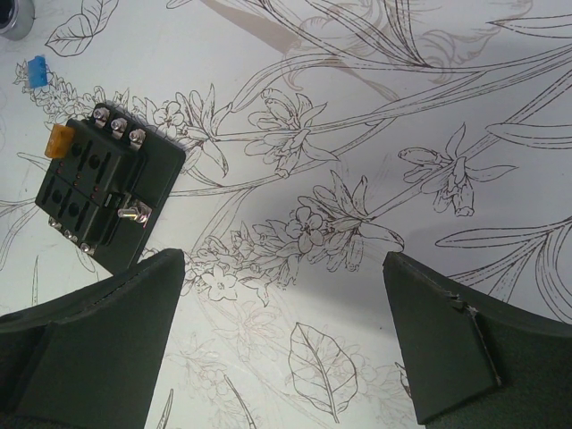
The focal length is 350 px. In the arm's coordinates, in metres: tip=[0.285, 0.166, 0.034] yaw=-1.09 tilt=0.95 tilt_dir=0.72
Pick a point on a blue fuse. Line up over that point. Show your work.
Blue fuse: at (37, 66)
Where the gripper would land: (295, 254)
Error right in the picture ≈ -0.178 m
Error up in the picture ≈ 0.120 m
Picture right, in the arm's axes = (cos(yaw), sin(yaw)) = (cos(-1.09), sin(-1.09)) = (0.462, -0.887)
Picture up, in the arm's axes = (-sin(yaw), cos(yaw)) = (0.887, 0.462)
Move = error right * picture right + error up * picture up = -0.178 * (0.462, -0.887) + 0.120 * (0.887, 0.462) = (0.024, 0.213) m
Goal = tip + move = (0.285, 0.166) + (0.024, 0.213) = (0.309, 0.379) m
Length of the move = sqrt(0.024^2 + 0.213^2) = 0.214 m
Lined up before the move (within 0.02 m)? 0.214 >= 0.02, so no
